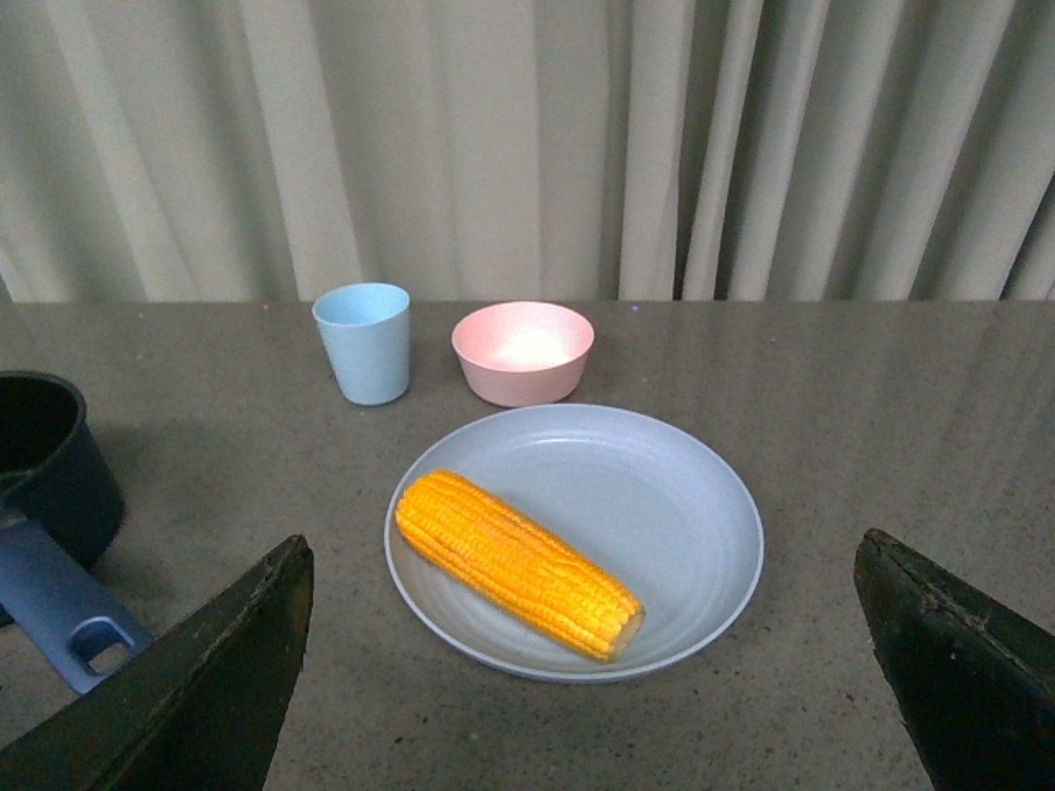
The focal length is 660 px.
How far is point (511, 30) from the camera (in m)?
0.561
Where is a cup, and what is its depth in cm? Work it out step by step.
Position in the image: (379, 350)
Edges: (361, 284), (361, 404)
Size in pixels = 404 - 284 = 120 px
Physical size ≈ 10.3 cm
Depth = focal length × physical size / size in pixels = 660 × 10.3 / 120 = 56.7 cm
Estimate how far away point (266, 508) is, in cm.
45.7
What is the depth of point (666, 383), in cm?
59.0
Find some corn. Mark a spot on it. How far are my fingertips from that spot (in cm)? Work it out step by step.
Where the fingertips would meet: at (579, 550), depth ≈ 10.0 cm
Corn: at (459, 526), depth ≈ 37.6 cm
Ahead = object depth - fingertip depth = 37.6 - 10.0 = 27.6 cm
Right of the fingertips ≈ -4.7 cm
Down from the fingertips ≈ 4.8 cm
Total distance = √(ahead² + right² + down²) = √(27.6² + (-4.7)² + 4.8²) = 28.4 cm
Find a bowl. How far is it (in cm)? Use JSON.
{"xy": [521, 350], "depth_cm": 61.4}
